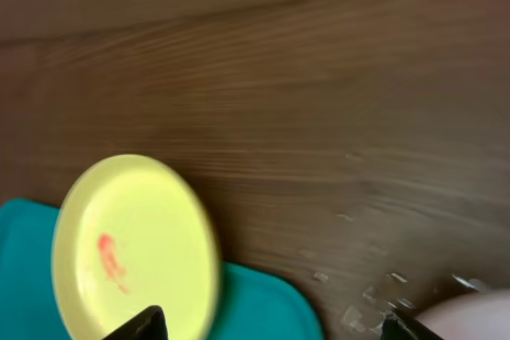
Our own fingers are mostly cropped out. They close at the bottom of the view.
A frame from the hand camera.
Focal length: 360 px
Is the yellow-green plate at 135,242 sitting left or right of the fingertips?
left
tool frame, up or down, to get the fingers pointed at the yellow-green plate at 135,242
down
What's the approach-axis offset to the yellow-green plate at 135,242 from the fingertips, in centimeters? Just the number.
19.6
